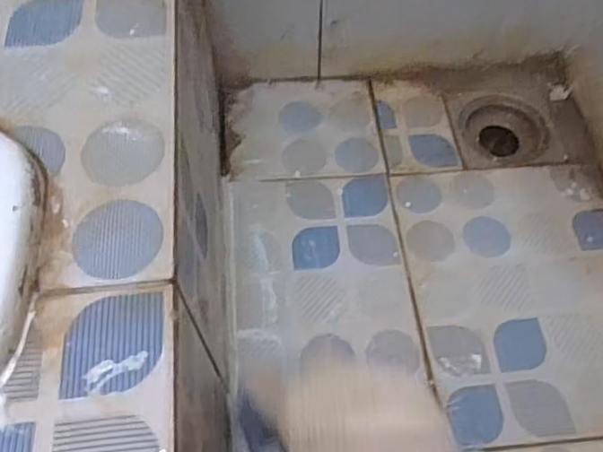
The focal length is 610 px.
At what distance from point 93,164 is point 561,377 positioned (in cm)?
37.2

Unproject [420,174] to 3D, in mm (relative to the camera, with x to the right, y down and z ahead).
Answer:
(110, -48, 568)

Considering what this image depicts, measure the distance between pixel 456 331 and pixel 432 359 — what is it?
0.105 ft

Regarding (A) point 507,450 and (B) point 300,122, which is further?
(B) point 300,122

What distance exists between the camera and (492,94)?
0.63 m

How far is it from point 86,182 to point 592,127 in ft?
1.61

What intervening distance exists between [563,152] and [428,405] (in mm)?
366

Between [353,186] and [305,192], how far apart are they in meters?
0.04

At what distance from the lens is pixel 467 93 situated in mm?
636

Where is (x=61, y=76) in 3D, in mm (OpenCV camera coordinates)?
(-130, -81, 332)

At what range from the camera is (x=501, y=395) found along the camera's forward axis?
1.505 feet

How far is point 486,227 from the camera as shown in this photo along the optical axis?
54.1 centimetres

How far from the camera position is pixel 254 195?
0.54 meters

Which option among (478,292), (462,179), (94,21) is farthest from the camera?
(462,179)

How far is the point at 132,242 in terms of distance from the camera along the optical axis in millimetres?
280

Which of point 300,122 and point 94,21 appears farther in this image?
point 300,122

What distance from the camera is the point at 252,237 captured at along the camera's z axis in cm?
51.4

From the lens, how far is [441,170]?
0.57 metres

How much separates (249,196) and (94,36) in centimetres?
21.8

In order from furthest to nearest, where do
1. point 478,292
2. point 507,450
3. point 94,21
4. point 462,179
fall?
point 462,179 > point 478,292 > point 507,450 > point 94,21

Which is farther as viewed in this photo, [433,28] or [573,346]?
[433,28]

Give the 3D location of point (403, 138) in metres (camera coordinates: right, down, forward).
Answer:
(0.098, -0.085, 0.592)

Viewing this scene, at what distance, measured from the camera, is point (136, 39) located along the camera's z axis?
34.6 cm
